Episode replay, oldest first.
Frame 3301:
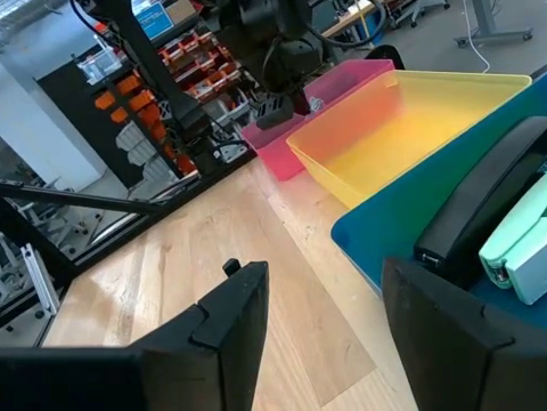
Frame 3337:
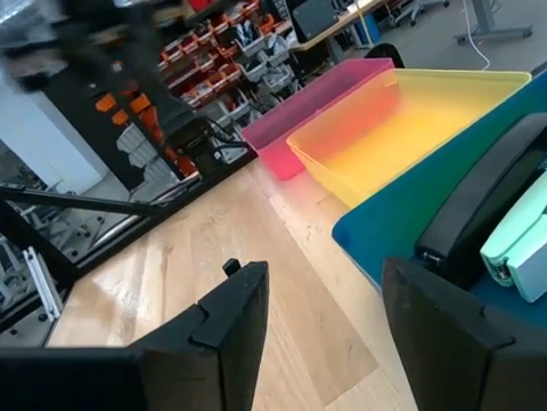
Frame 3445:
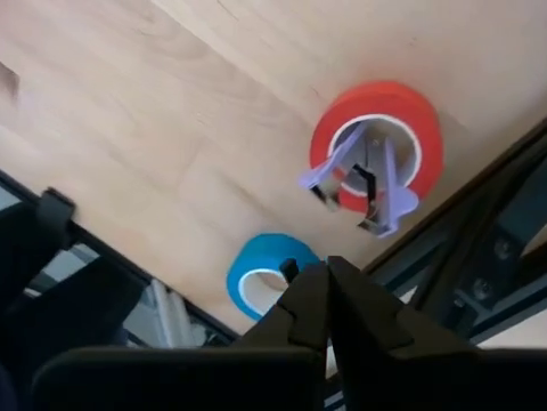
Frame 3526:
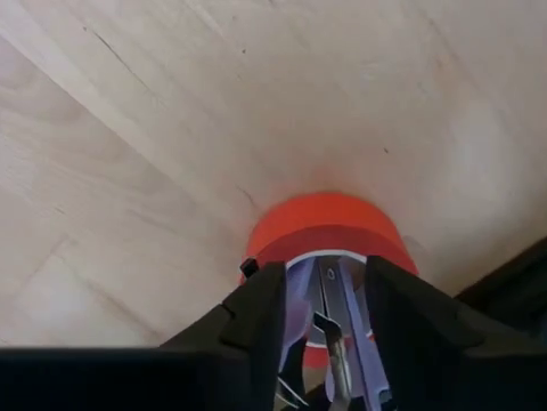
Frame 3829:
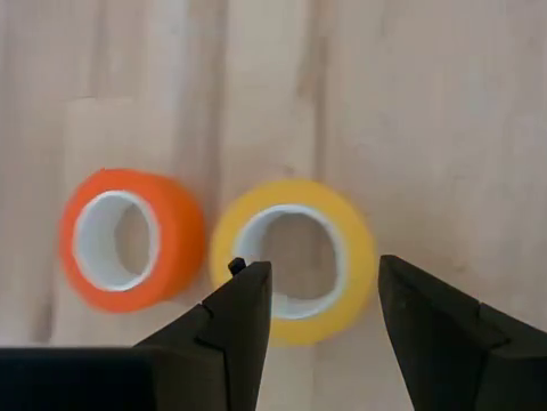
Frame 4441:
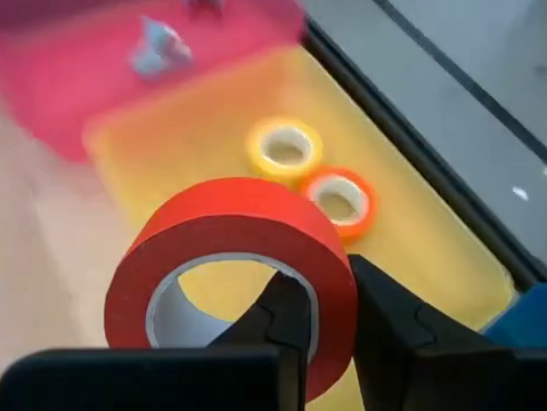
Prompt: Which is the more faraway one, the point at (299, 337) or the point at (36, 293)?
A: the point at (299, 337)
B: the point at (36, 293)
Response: B

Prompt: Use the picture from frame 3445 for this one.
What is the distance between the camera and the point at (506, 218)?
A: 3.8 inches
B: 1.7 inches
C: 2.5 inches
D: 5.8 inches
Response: D

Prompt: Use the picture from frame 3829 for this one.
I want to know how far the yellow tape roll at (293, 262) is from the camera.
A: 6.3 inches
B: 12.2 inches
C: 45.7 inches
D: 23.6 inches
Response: A

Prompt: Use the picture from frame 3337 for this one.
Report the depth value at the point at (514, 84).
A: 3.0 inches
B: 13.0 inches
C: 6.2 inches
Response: B

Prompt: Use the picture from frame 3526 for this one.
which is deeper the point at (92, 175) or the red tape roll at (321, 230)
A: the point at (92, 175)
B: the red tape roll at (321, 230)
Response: A

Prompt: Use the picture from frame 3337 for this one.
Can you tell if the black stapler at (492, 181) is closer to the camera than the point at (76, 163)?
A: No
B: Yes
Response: B

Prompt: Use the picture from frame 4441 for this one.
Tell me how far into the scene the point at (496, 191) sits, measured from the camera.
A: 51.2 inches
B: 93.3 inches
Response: A

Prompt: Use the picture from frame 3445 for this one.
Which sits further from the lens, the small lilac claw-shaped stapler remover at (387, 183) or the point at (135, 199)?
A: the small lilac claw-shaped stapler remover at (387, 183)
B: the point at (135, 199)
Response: B

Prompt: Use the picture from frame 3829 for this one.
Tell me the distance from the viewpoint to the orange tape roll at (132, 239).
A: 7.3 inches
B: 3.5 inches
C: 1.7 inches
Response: A

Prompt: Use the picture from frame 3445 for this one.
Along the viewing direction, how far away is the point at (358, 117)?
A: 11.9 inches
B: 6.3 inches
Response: B

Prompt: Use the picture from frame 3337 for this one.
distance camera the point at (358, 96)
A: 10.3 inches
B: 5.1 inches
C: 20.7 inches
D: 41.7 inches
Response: C

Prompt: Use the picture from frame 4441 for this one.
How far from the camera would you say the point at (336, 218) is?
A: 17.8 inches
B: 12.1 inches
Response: B

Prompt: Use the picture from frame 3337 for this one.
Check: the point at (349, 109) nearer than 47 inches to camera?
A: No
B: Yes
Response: B

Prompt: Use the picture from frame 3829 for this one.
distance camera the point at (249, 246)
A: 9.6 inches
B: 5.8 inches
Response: B

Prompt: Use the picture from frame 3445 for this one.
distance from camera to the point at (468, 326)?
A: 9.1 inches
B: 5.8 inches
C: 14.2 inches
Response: B

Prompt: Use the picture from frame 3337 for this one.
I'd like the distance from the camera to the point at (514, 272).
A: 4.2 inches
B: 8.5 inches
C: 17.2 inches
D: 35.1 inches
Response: B

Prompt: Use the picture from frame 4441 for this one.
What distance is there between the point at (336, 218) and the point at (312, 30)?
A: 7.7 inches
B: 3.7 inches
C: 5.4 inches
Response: A

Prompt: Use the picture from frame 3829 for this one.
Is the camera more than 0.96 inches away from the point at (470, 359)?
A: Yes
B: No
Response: A

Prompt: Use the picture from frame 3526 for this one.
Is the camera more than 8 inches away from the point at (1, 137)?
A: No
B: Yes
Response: A

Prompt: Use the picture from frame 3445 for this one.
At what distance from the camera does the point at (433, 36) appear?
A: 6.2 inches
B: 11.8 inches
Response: A

